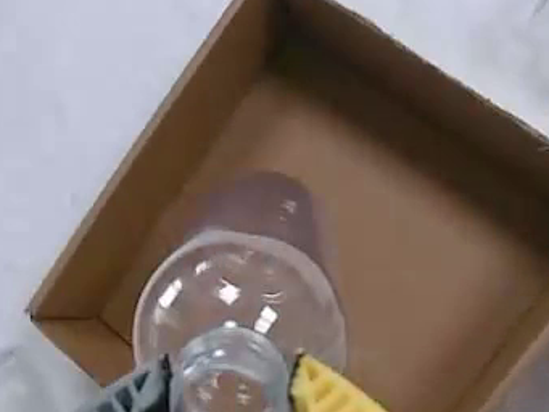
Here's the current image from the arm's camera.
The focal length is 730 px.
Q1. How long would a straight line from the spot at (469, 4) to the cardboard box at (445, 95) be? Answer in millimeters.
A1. 71 mm

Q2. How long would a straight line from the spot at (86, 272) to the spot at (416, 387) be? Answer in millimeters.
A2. 142 mm

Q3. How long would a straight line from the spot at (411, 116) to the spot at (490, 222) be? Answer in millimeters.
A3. 56 mm

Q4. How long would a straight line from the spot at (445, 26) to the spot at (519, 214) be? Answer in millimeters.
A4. 88 mm

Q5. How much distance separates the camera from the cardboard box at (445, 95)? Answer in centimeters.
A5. 27.5 cm

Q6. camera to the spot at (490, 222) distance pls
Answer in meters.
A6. 0.300 m

